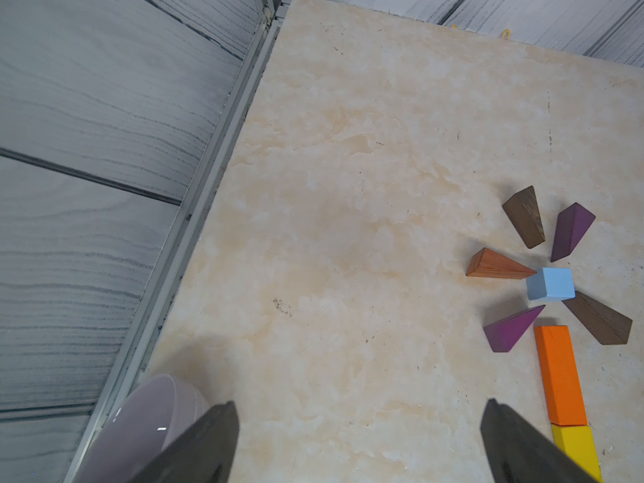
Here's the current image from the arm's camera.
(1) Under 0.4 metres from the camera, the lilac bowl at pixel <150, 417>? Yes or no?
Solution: Yes.
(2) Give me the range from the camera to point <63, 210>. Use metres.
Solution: Its depth is about 0.274 metres.
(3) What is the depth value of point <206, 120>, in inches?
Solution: Point <206, 120> sits about 16.3 inches away.
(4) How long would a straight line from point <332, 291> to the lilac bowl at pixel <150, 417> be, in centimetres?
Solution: Somewhere around 19.9 centimetres.
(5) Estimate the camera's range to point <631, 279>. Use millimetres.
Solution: The camera is 276 millimetres from point <631, 279>.
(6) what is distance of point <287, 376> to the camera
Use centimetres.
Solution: 28.0 centimetres or so.
